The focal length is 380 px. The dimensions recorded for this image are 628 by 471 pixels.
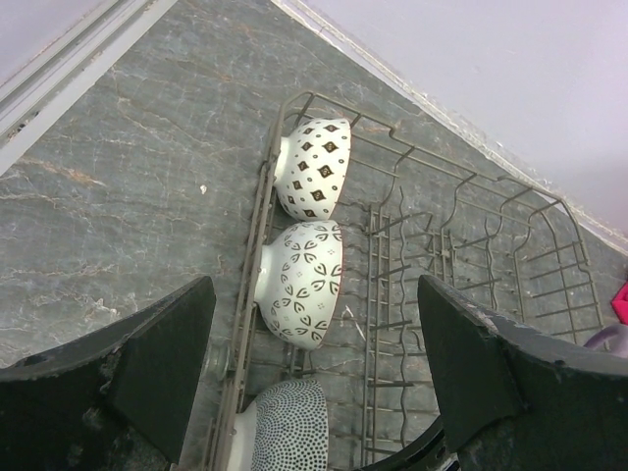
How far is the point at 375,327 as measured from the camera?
0.433 metres

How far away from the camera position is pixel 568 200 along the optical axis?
68.4 cm

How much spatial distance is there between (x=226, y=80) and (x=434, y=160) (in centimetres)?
32.4

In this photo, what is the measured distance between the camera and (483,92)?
1.886ft

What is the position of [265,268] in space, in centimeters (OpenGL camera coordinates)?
(-4.4, -2.7, -31.2)

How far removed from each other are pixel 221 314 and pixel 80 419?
309mm

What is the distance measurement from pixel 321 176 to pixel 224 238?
0.128 metres

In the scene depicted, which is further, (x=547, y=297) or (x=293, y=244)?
(x=547, y=297)

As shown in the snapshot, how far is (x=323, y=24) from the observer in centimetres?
57.5

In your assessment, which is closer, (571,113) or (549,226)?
(571,113)

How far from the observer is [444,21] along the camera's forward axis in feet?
1.687

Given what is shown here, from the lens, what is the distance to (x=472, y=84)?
57.1 cm

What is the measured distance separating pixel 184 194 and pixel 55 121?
5.39 inches

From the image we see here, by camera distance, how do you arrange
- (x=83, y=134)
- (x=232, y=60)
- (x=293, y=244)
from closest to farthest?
(x=293, y=244) < (x=83, y=134) < (x=232, y=60)

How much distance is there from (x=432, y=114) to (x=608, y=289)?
44.9 centimetres

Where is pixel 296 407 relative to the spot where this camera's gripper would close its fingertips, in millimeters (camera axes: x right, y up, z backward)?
(-14, -101, -115)

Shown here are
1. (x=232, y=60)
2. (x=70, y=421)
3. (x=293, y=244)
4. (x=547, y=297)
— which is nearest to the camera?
(x=70, y=421)

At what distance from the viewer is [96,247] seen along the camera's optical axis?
0.340 m

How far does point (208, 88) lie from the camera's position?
1.485 feet

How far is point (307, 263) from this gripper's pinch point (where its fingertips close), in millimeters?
144

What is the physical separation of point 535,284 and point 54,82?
676 mm

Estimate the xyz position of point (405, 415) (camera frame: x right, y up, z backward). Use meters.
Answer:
(0.093, -0.196, -0.412)

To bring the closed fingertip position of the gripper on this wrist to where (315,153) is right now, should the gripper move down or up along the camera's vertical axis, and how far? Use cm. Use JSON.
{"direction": "up", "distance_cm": 9.1}

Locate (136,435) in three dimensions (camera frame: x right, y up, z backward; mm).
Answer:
(-41, -45, -85)

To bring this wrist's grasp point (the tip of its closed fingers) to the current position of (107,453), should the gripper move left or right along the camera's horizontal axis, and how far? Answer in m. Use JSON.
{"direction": "left", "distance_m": 0.040}

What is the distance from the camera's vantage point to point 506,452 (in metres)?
0.079

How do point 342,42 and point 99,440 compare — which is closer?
point 99,440
